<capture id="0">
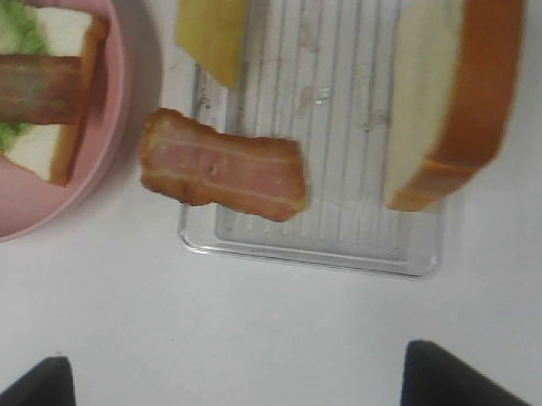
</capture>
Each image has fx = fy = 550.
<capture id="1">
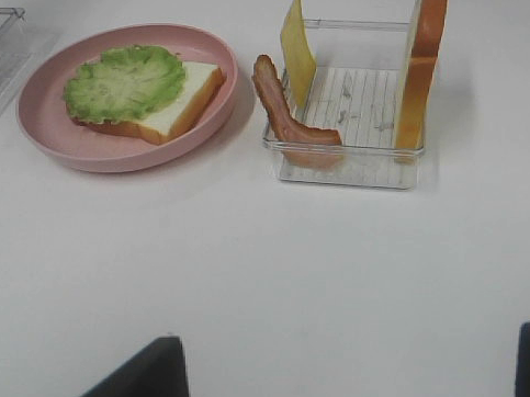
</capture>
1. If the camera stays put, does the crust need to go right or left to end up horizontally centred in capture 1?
left
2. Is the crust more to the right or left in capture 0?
right
